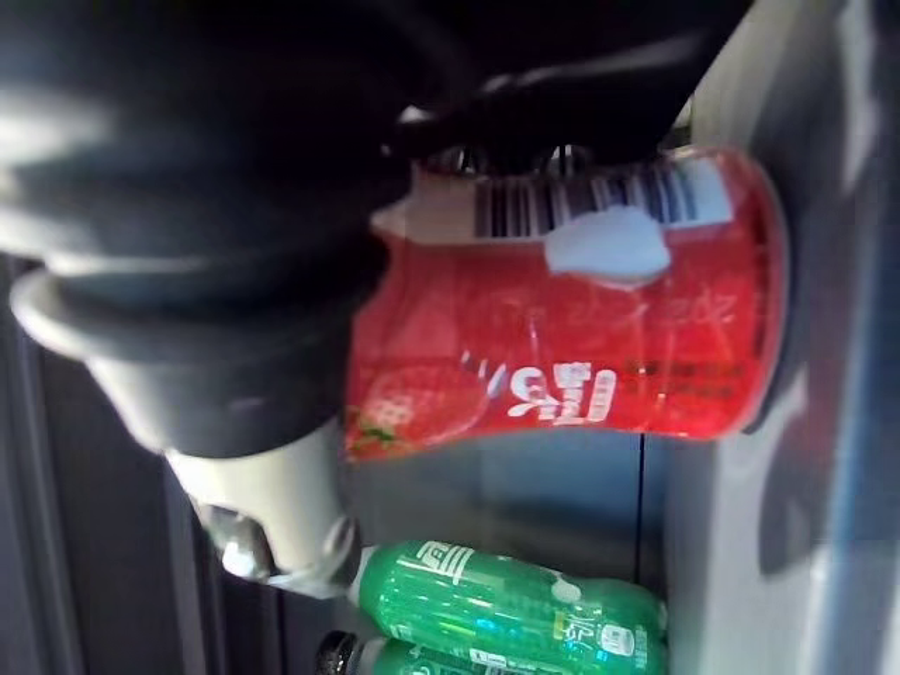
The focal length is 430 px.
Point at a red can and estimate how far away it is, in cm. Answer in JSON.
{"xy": [611, 298], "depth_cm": 7.9}
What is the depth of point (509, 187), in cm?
8.4
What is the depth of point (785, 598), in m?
0.077
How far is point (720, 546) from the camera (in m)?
0.117
